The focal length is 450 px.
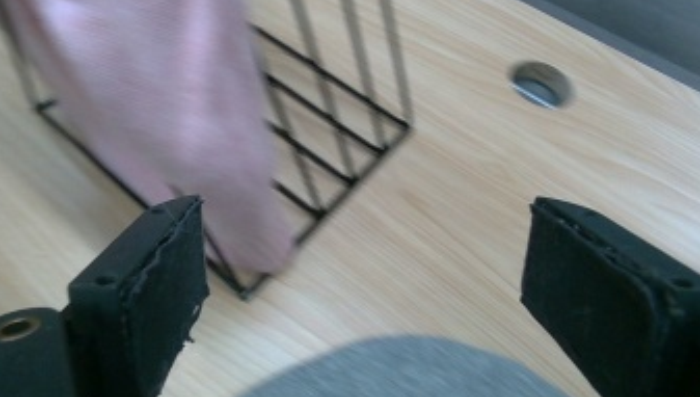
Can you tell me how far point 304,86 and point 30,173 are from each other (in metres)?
0.182

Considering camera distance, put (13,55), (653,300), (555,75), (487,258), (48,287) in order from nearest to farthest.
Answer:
(653,300)
(48,287)
(487,258)
(13,55)
(555,75)

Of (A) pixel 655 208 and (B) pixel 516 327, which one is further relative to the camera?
(A) pixel 655 208

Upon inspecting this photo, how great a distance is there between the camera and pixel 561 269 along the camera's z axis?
0.286 feet

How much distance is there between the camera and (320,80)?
0.324m

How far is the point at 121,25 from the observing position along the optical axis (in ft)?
0.472

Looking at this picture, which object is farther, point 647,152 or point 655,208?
point 647,152

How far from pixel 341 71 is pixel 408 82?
5.0cm

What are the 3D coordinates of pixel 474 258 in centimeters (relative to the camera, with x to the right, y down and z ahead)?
(7.3, 3.5, 27.0)

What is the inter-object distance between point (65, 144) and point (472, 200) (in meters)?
0.258

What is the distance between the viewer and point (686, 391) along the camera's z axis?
0.069 meters

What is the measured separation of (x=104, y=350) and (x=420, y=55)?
0.333 meters

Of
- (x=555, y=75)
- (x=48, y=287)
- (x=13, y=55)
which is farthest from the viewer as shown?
(x=555, y=75)

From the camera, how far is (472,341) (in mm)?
244

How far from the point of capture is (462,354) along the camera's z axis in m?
0.231

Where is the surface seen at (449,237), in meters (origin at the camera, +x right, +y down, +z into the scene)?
(0.059, 0.024, 0.274)

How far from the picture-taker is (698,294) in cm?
6.5

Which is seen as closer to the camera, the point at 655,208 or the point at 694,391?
the point at 694,391

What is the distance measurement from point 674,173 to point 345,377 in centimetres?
27.3

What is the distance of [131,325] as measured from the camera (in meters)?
0.063

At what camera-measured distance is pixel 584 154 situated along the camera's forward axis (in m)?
0.324

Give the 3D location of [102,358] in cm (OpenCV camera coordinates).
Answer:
(-3.6, 2.3, 6.3)

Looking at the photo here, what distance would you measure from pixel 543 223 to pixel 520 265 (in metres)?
0.192
